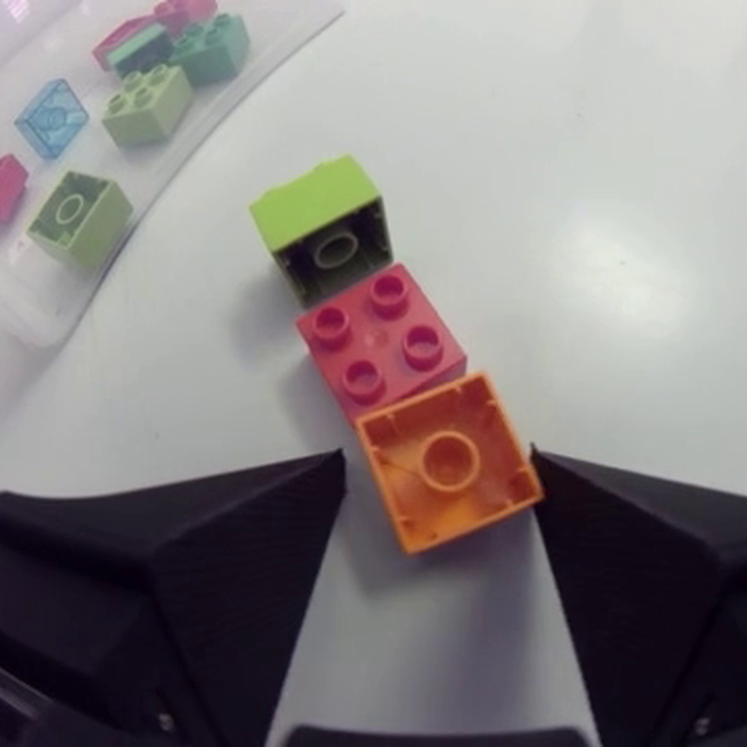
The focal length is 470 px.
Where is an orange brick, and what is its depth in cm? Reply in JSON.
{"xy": [445, 461], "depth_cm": 10.1}
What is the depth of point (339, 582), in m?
0.11
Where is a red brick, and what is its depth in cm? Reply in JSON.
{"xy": [382, 343], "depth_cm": 11.2}
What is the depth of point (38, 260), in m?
0.15
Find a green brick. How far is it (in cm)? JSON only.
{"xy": [326, 216], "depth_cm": 11.3}
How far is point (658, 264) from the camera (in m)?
0.14
